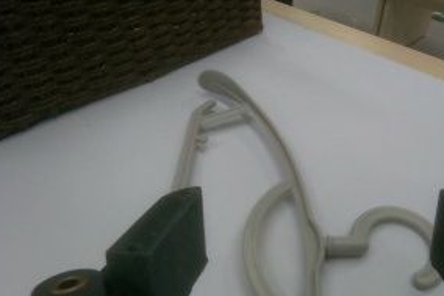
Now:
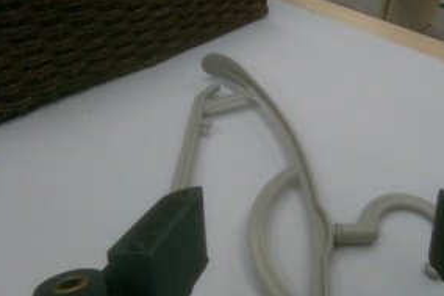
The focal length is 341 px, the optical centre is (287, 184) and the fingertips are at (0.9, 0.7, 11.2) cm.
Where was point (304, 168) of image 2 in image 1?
[296, 182]
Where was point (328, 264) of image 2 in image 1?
[319, 276]
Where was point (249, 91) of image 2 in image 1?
[244, 107]
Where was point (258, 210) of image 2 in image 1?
[253, 223]
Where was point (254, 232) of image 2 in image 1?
[248, 245]
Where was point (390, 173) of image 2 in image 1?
[380, 186]
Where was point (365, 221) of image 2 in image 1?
[355, 234]
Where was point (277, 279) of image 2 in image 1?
[269, 290]
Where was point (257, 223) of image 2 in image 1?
[251, 235]
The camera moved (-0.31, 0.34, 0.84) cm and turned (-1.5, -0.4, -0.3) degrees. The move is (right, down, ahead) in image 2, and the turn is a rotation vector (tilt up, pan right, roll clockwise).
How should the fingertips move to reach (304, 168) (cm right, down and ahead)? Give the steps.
In image 1: (296, 182)
Lens distortion: small
With the camera's turn undone = (296, 182) rotated by (1.5, 0.4, 0.3) degrees = (298, 173)
Parallax in x = 298 - 304 = -6 px, too small to triangulate
Estimated depth ≈ 24.8 cm
Right of the camera = (x - centre x) × depth / focal length = (304 - 287) × 24.8 / 341 = 1.2 cm
Down from the camera = (y - centre y) × depth / focal length = (168 - 184) × 24.8 / 341 = -1.2 cm
Offset = (right, down, depth) - fingertips = (1.2, -1.2, 24.8) - (0.9, 0.7, 11.2) = (0.3, -1.9, 13.6) cm
Between the fingers? no
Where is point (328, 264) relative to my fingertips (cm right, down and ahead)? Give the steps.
In image 1: (319, 276)
Lens distortion: small
With the camera's turn undone = (319, 276) rotated by (1.5, 0.4, 0.3) degrees = (321, 267)
Parallax in x = 321 - 328 = -7 px, too small to triangulate
Estimated depth ≈ 20.1 cm
Right of the camera = (x - centre x) × depth / focal length = (328 - 287) × 20.1 / 341 = 2.4 cm
Down from the camera = (y - centre y) × depth / focal length = (264 - 184) × 20.1 / 341 = 4.7 cm
Offset = (right, down, depth) - fingertips = (2.4, 4.7, 20.1) - (0.9, 0.7, 11.2) = (1.5, 4.0, 8.9) cm
Between the fingers? no
